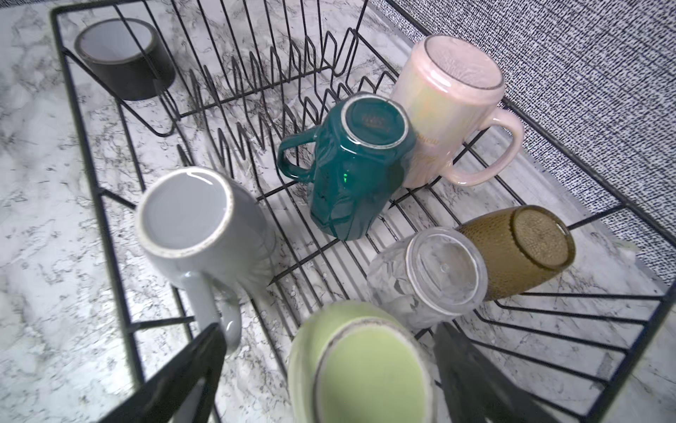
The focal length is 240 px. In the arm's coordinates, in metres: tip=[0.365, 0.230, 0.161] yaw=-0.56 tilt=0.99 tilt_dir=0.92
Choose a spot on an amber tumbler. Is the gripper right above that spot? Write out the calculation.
Amber tumbler: at (522, 240)
Spot straight below the gripper: (309, 345)
Offset right in the picture ≈ 0.147 m
Offset up in the picture ≈ 0.064 m
Picture right, in the arm's axes = (cos(yaw), sin(yaw)) = (cos(-0.56), sin(-0.56)) = (0.847, -0.531)
Picture up, in the arm's axes = (-sin(yaw), cos(yaw)) = (0.531, 0.847)
Move = offset right × picture right + offset up × picture up = 0.147 × (0.847, -0.531) + 0.064 × (0.531, 0.847) = (0.158, -0.024) m
Goal = tip + move = (0.365, 0.230) + (0.158, -0.024) = (0.523, 0.206) m
Length of the move = √(0.158² + (-0.024)²) = 0.160 m
Lined up (within 0.02 m)? 0.160 ≥ 0.02, so no
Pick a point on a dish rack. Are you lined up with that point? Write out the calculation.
Dish rack: at (243, 115)
Spot straight below the gripper: (309, 345)
Offset right in the picture ≈ -0.110 m
Offset up in the picture ≈ 0.269 m
Picture right, in the arm's axes = (cos(yaw), sin(yaw)) = (cos(-0.56), sin(-0.56)) = (0.847, -0.531)
Picture up, in the arm's axes = (-sin(yaw), cos(yaw)) = (0.531, 0.847)
Move = offset right × picture right + offset up × picture up = -0.110 × (0.847, -0.531) + 0.269 × (0.531, 0.847) = (0.050, 0.286) m
Goal = tip + move = (0.365, 0.230) + (0.050, 0.286) = (0.415, 0.516) m
Length of the move = √(0.050² + 0.286²) = 0.290 m
Lined up (within 0.02 m)? 0.290 ≥ 0.02, so no
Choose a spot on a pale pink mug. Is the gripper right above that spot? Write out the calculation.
Pale pink mug: at (449, 87)
Spot straight below the gripper: (309, 345)
Offset right in the picture ≈ 0.092 m
Offset up in the picture ≈ 0.164 m
Picture right, in the arm's axes = (cos(yaw), sin(yaw)) = (cos(-0.56), sin(-0.56)) = (0.847, -0.531)
Picture up, in the arm's axes = (-sin(yaw), cos(yaw)) = (0.531, 0.847)
Move = offset right × picture right + offset up × picture up = 0.092 × (0.847, -0.531) + 0.164 × (0.531, 0.847) = (0.165, 0.090) m
Goal = tip + move = (0.365, 0.230) + (0.165, 0.090) = (0.530, 0.320) m
Length of the move = √(0.165² + 0.090²) = 0.188 m
Lined up (within 0.02 m)? 0.188 ≥ 0.02, so no
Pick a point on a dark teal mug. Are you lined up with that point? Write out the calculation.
Dark teal mug: at (364, 138)
Spot straight below the gripper: (309, 345)
Offset right in the picture ≈ 0.022 m
Offset up in the picture ≈ 0.107 m
Picture right, in the arm's axes = (cos(yaw), sin(yaw)) = (cos(-0.56), sin(-0.56)) = (0.847, -0.531)
Picture up, in the arm's axes = (-sin(yaw), cos(yaw)) = (0.531, 0.847)
Move = offset right × picture right + offset up × picture up = 0.022 × (0.847, -0.531) + 0.107 × (0.531, 0.847) = (0.075, 0.079) m
Goal = tip + move = (0.365, 0.230) + (0.075, 0.079) = (0.440, 0.309) m
Length of the move = √(0.075² + 0.079²) = 0.109 m
Lined up (within 0.02 m)? 0.109 ≥ 0.02, so no
